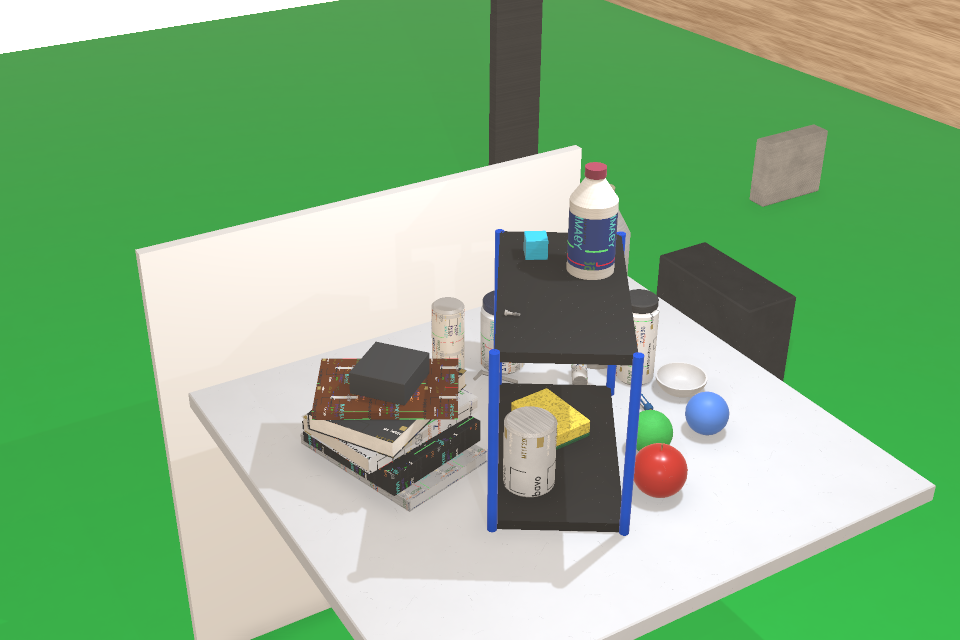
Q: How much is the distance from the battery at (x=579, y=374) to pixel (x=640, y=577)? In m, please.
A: Close to 0.45 m.
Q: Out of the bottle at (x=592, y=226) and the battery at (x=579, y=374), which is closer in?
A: Should be the bottle.
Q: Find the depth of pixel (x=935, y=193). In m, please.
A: 4.38 m, roughly.
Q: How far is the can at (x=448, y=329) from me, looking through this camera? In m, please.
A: Close to 1.97 m.
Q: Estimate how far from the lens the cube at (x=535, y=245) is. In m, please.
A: Looks like 1.77 m.
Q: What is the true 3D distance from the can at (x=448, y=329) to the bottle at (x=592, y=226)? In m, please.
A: The distance is about 0.38 m.
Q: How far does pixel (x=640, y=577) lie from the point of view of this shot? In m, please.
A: That's 1.63 m.
